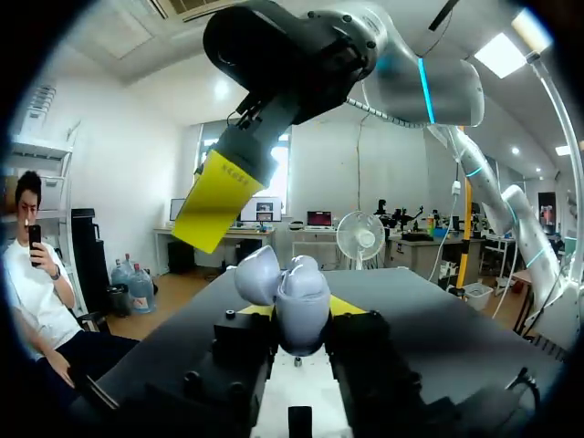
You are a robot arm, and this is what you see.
Say the depth of the case at (301, 306).
0.07m
Which is the closer of the two, the spot at pixel (381, 182) or the spot at pixel (142, 235)?
the spot at pixel (142, 235)
Let me check the distance from the case at (301, 306) to the spot at pixel (283, 159).
2.99m
From this vantage point, how far off is the spot at pixel (448, 279)?
1.35m
i need the depth for the spot at pixel (372, 163)
2.74m
Does the spot at pixel (283, 159) sit beyond the 5m mark from the camera?
nope
How far is the spot at pixel (370, 176) from me, looking through this camera?
2.75m
